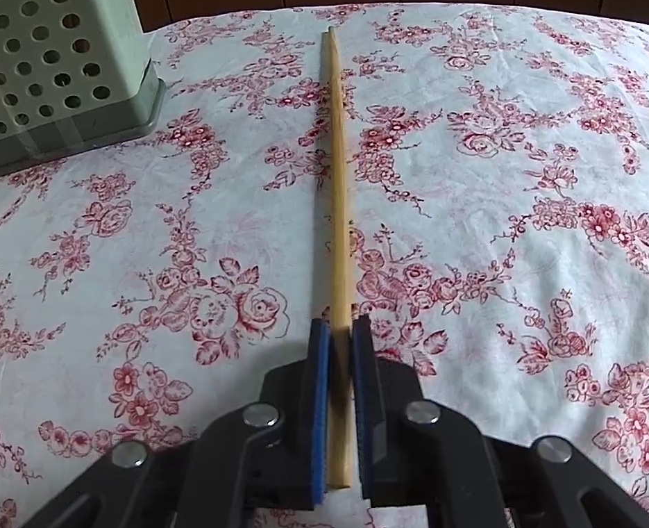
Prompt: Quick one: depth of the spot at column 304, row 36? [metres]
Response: Close to 0.253 m.

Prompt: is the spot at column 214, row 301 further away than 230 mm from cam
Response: nope

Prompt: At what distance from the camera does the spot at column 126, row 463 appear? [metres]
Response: Around 0.064 m.

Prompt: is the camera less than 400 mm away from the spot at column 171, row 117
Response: yep

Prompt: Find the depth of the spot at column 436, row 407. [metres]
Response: Looks like 0.079 m.

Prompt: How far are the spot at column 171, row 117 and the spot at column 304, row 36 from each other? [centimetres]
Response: Roughly 10.9 cm in a straight line.

